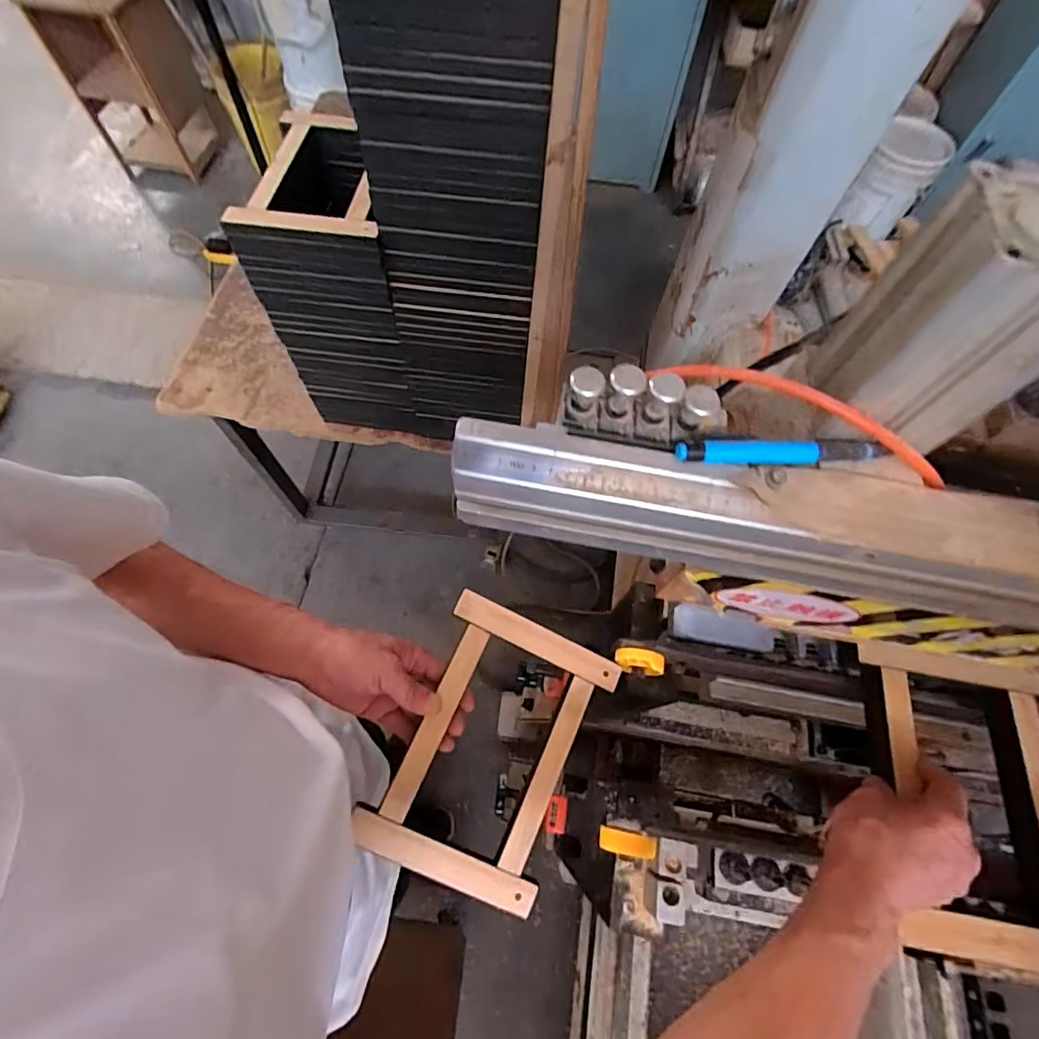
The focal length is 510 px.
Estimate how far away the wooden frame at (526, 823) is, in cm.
47.9
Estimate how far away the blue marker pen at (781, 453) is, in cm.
28.7
